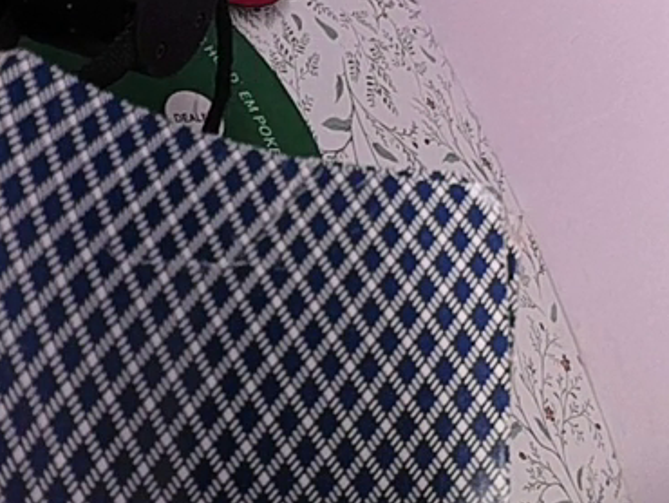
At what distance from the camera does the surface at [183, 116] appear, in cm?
42 centimeters
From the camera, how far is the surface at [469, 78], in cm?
72 centimeters
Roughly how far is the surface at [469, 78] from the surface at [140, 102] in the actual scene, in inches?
18 inches
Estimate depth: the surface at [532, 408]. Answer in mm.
534 millimeters
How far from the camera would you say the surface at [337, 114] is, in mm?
539 millimeters
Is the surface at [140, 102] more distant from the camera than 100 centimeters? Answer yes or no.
No
